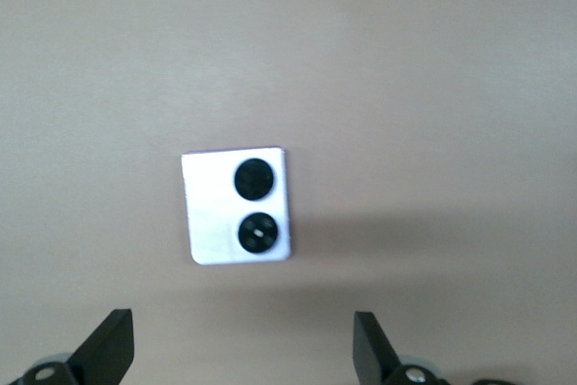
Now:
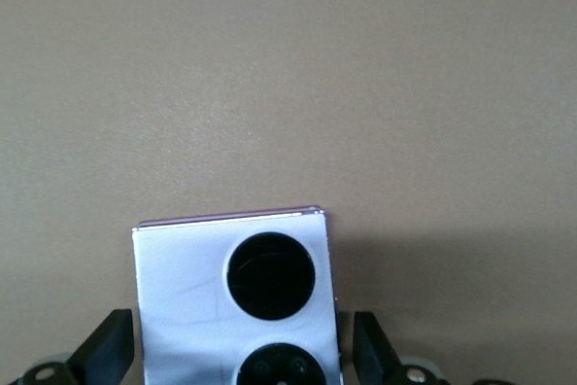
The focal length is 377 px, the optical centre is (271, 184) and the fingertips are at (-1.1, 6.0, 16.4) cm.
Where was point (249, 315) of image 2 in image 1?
[243, 198]
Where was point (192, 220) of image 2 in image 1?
[214, 151]
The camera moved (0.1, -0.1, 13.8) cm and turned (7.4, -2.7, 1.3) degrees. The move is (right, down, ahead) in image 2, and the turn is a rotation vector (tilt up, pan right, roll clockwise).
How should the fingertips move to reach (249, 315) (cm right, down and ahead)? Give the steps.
Same point in image 1: (243, 198)
Lens distortion: small
Corrected for the turn = (243, 198) rotated by (-7.4, 2.7, -1.3) degrees = (261, 248)
Shift in y = 248 - 315 = -67 px
Pixels from centre = 248 - 184 = 64 px
Depth = (focal length × move down - pixels from centre × move ahead) / shift = (377 × (-0.1) - 64 × 13.8) / (-67) = (-37.7 - 883.2) / (-67) = -920.9 / (-67) = 13.7 cm
Right of the camera = (x - centre x) × depth / focal length = (249 - 271) × 13.7 / 377 = -0.8 cm
Down from the camera = (y - centre y) × depth / focal length = (315 - 184) × 13.7 / 377 = 4.8 cm
From the fingertips = (right, down, depth) - fingertips = (-0.8, 4.8, 13.7) - (-1.1, 6.0, 16.4) = (0.3, -1.2, -2.7) cm
Between the fingers? maybe
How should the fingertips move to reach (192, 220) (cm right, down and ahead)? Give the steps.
Same point in image 1: (214, 151)
Lens distortion: small
Corrected for the turn = (214, 151) rotated by (-7.4, 2.7, -1.3) degrees = (232, 201)
Shift in x = 232 - 192 = 40 px
Pixels from centre = 232 - 271 = -39 px
Depth = (focal length × move right - pixels from centre × move ahead) / shift = (377 × 0.1 - (-39) × 13.8) / 40 = (37.7 - (-538.2)) / 40 = 575.9 / 40 = 14.4 cm
Right of the camera = (x - centre x) × depth / focal length = (192 - 271) × 14.4 / 377 = -3.0 cm
Down from the camera = (y - centre y) × depth / focal length = (220 - 184) × 14.4 / 377 = 1.4 cm
From the fingertips = (right, down, depth) - fingertips = (-3.0, 1.4, 14.4) - (-1.1, 6.0, 16.4) = (-1.9, -4.6, -2.0) cm
Between the fingers? no
